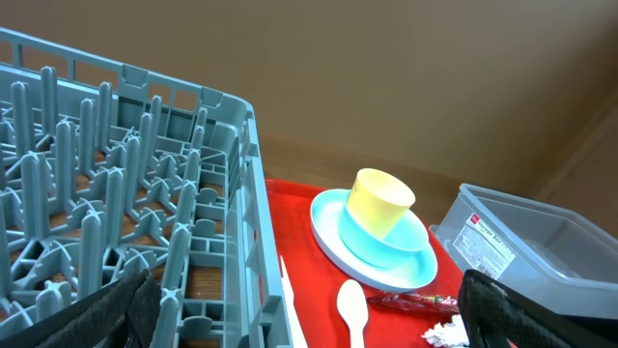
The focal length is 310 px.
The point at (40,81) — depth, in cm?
That's 34.4 cm.
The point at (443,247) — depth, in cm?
That's 47.3 cm.
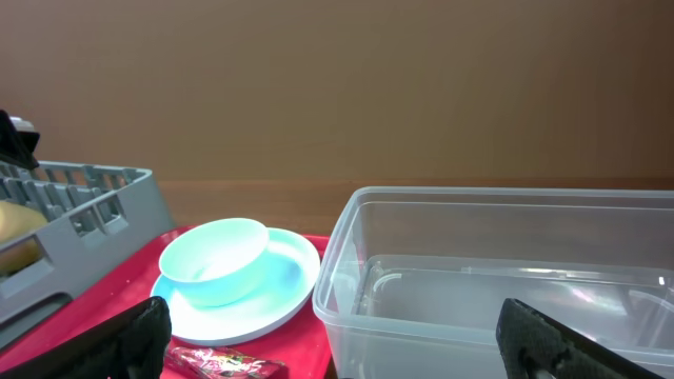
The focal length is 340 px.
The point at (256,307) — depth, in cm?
That's 33.3 cm.
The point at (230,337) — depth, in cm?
That's 30.1 cm.
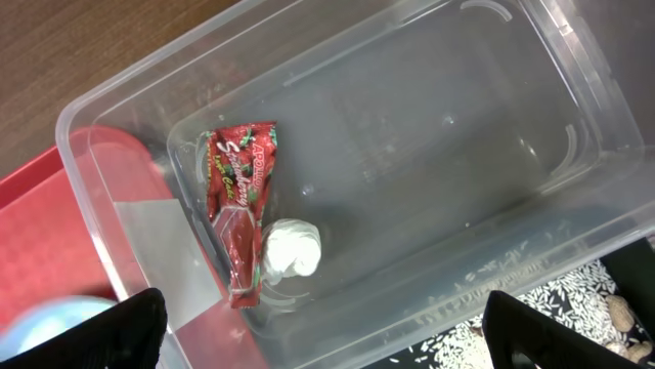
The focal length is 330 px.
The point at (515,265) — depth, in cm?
That's 19.1 cm.
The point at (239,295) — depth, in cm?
That's 22.9 cm.
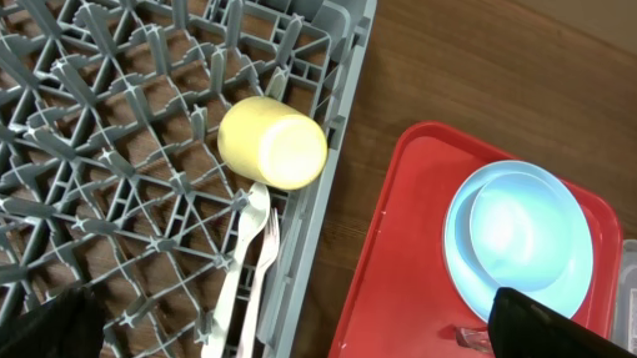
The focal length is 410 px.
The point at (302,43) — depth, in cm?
That's 43.3 cm.
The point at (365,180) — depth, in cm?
That's 43.3 cm.
